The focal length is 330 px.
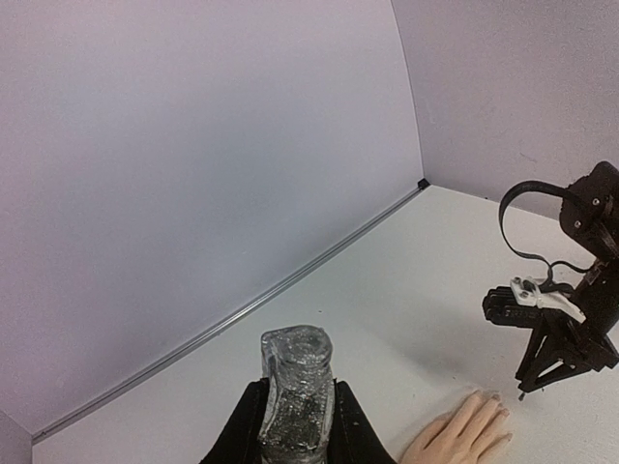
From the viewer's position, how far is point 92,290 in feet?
1.517

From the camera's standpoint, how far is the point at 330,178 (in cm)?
68.0

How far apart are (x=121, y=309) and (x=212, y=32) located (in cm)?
49.0

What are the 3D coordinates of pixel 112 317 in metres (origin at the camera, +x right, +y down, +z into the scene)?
(-0.326, 0.158, 0.492)

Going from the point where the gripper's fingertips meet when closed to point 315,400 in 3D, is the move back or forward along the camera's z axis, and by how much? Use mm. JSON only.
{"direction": "back", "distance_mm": 18}

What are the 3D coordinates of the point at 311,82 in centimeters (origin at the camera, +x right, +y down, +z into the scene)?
(2.1, -27.5, 59.1)

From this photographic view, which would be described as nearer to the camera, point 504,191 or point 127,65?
point 127,65

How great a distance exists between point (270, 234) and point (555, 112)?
2.033 feet

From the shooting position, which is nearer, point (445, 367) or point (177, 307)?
point (445, 367)

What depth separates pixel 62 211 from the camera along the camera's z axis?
16.04 inches

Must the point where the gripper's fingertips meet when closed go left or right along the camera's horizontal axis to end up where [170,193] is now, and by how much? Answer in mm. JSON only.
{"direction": "left", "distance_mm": 210}

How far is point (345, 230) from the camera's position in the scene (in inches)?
29.41

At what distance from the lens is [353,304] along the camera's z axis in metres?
0.551

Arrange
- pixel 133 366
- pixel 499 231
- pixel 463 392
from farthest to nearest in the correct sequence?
pixel 499 231 > pixel 133 366 > pixel 463 392

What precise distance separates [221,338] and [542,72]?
2.579 feet

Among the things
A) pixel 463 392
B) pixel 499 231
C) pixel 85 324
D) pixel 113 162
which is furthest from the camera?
pixel 499 231

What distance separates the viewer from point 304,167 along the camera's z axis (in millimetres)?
635

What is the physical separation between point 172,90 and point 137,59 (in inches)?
2.99

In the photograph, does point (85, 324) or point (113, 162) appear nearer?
point (113, 162)

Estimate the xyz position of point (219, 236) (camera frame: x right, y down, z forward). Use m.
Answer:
(-0.145, 0.018, 0.572)

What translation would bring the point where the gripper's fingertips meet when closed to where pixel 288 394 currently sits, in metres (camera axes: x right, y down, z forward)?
(-0.003, -0.008, -0.017)

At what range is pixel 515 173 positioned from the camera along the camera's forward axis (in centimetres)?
62.4

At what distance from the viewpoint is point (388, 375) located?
0.410 metres

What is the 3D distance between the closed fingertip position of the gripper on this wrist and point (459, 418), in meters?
0.321

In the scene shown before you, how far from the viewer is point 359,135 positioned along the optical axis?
2.279 feet

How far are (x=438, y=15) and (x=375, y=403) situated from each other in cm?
74.9

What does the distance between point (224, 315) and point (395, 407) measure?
14.73 inches
